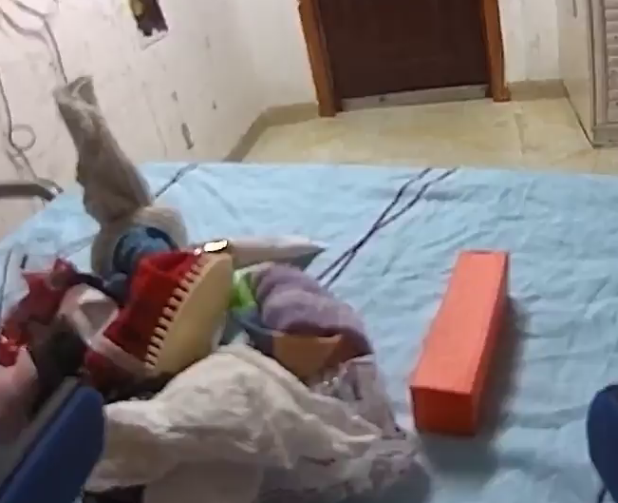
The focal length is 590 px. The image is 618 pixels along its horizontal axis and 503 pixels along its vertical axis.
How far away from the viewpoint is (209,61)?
2.30m

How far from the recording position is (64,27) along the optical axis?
1.42 meters

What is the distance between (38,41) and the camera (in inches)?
52.09

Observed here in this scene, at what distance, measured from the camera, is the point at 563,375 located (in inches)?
8.53

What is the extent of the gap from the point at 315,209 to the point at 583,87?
6.490ft

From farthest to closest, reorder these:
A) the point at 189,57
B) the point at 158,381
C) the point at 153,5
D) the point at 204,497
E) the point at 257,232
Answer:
the point at 189,57 → the point at 153,5 → the point at 257,232 → the point at 158,381 → the point at 204,497

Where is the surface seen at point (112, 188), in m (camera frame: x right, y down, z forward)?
(-0.103, -0.032, 0.293)

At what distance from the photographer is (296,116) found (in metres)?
2.82

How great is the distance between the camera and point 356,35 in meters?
2.58

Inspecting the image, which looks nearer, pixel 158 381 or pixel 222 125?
pixel 158 381

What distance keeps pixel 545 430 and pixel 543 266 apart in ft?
0.34

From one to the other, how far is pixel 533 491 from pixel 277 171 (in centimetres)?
31.9

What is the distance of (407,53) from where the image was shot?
257.0 cm

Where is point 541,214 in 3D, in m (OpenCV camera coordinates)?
(0.131, -0.021, 0.312)

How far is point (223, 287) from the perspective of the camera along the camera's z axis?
0.756 feet

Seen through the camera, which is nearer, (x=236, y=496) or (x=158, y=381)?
(x=236, y=496)

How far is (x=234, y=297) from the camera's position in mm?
234

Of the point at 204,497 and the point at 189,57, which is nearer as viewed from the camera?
the point at 204,497

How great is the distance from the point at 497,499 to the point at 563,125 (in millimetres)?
2302

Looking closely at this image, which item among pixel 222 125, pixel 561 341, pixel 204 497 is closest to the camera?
pixel 204 497

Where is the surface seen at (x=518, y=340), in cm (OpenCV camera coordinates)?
(9.0, 3.9, 24.0)

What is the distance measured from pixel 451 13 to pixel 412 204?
2.38 meters

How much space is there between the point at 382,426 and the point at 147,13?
194.4cm
